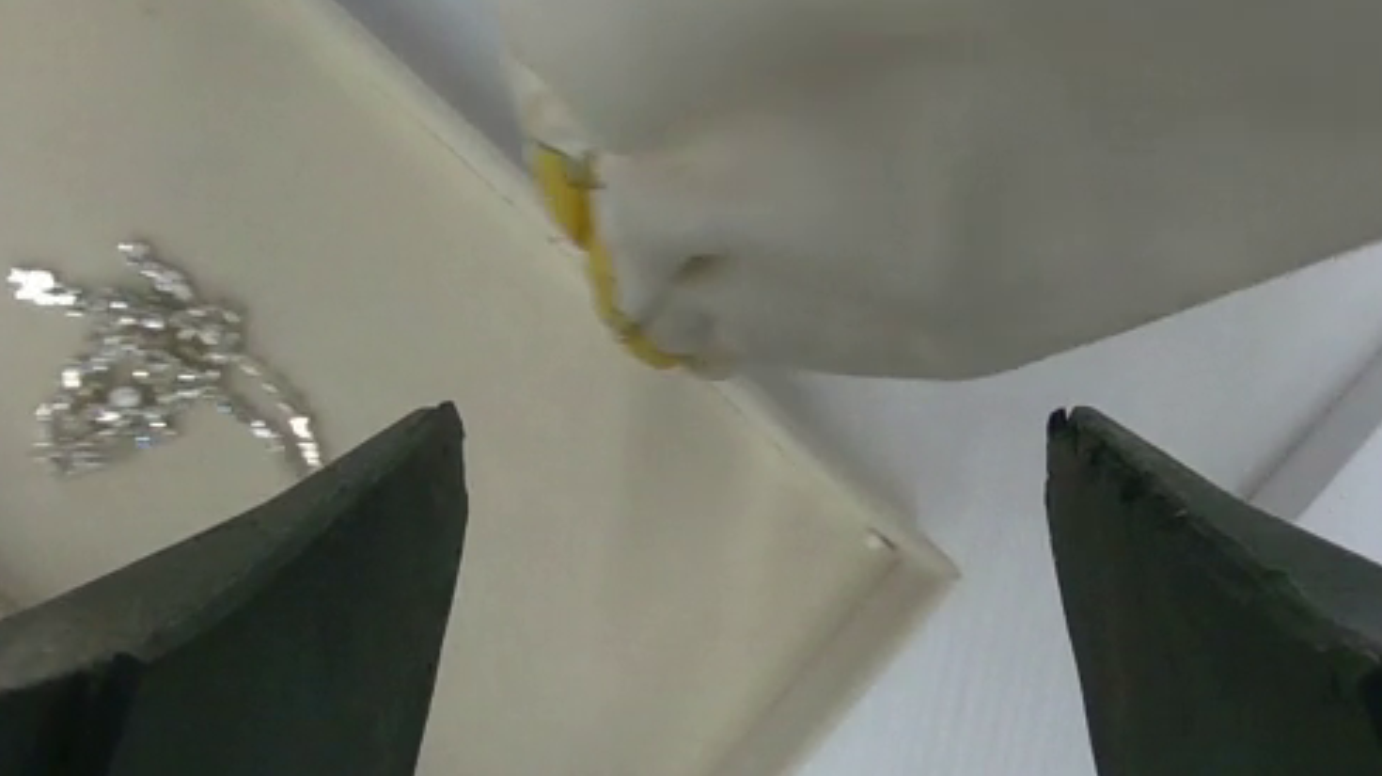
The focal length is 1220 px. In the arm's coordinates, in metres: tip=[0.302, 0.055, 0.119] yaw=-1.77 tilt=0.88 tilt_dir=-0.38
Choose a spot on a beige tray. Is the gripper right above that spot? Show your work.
Beige tray: at (69, 80)
Going straight down, the gripper lands at: (640, 358)
Gap right in the picture: about -0.110 m
Gap up in the picture: about 0.055 m
Picture right, in the arm's axes = (cos(yaw), sin(yaw)) = (cos(-1.77), sin(-1.77)) = (-0.198, -0.980)
Picture up, in the arm's axes = (-sin(yaw), cos(yaw)) = (0.980, -0.198)
Move = gap right * picture right + gap up * picture up = -0.110 * (-0.198, -0.980) + 0.055 * (0.980, -0.198) = (0.076, 0.097) m
Target = tip + move = (0.302, 0.055) + (0.076, 0.097) = (0.378, 0.152) m
Length of the move = sqrt(0.076^2 + 0.097^2) = 0.123 m
Lined up (within 0.02 m)? 0.123 >= 0.02, so no
